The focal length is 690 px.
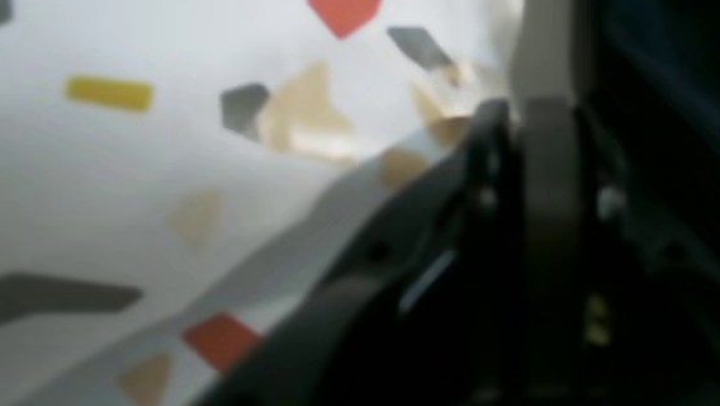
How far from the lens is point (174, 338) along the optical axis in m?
0.109

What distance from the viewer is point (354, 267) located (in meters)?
0.085

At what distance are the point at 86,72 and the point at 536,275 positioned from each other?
6.9cm

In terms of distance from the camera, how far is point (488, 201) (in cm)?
9.3

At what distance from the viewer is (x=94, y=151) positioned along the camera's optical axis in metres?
0.108

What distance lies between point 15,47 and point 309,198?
43 mm

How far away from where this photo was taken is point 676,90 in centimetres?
10.7

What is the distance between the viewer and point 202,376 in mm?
110

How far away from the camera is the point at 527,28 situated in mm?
114

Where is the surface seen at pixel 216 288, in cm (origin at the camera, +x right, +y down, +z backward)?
(-2.0, 1.2, -11.0)

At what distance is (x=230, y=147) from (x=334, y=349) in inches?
1.83

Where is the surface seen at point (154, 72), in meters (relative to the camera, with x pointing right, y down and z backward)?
(-0.028, -0.019, -0.108)

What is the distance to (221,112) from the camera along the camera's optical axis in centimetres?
10.9

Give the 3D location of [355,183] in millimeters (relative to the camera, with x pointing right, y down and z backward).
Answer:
(0, -3, -112)

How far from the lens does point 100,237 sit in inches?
4.25
